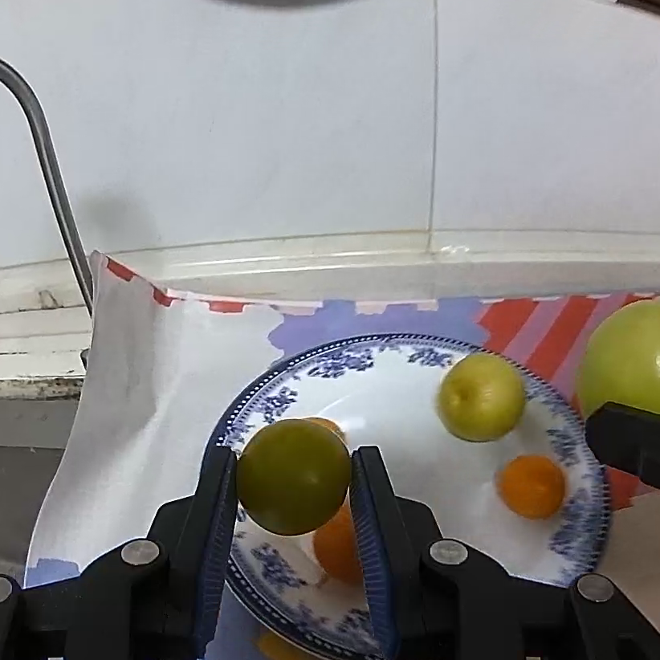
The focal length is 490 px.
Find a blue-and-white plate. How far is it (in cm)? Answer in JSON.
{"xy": [579, 504], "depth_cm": 21.5}
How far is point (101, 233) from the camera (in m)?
0.35
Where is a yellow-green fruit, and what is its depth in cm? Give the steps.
Location: (482, 397)
Endpoints: (480, 352), (480, 442)
Span in the image = 442 − 352 = 90 px
True span ≈ 4.9 cm
Distance = focal length × true span / span in the image = 490 × 4.9 / 90 = 26.7 cm
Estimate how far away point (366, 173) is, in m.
0.33
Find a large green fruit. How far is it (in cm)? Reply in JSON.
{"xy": [649, 364], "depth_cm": 11.2}
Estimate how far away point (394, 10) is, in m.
0.26
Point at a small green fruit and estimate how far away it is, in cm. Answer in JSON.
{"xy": [292, 475], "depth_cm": 11.0}
